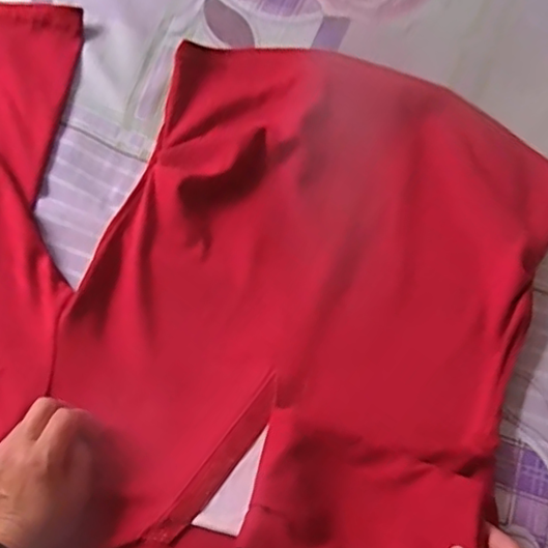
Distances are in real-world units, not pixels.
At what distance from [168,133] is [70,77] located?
123 mm

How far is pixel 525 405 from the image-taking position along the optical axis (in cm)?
54.8

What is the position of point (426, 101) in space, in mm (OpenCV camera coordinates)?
(153, -162, 699)

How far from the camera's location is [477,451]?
50.5 centimetres

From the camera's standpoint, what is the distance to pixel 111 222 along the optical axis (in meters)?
0.596

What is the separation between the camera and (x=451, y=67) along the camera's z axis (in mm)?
741

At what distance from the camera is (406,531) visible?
1.552 feet

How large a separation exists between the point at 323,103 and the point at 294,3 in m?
0.149

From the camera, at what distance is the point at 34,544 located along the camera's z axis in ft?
1.466

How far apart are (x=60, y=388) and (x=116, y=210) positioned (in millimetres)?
181

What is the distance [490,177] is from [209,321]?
0.995 feet

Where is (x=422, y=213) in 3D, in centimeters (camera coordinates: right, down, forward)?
(13.9, -4.8, 62.8)

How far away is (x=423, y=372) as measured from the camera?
559mm

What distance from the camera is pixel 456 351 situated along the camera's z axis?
566mm

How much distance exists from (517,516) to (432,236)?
266 millimetres

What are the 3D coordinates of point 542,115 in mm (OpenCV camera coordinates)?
(277, -151, 715)

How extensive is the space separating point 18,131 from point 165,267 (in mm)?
204

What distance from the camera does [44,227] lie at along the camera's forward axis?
0.599 meters
